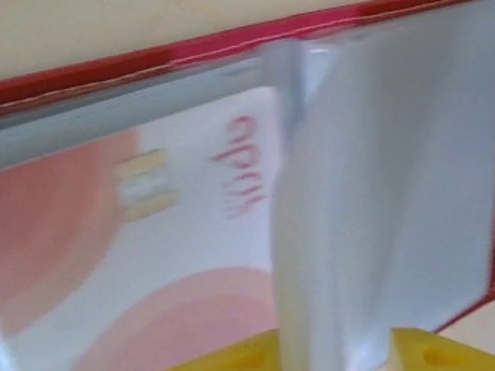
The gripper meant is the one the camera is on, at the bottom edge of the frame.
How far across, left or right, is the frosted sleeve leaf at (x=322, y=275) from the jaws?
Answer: left: 0.4cm
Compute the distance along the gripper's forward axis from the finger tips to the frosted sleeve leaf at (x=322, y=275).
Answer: 3.5cm
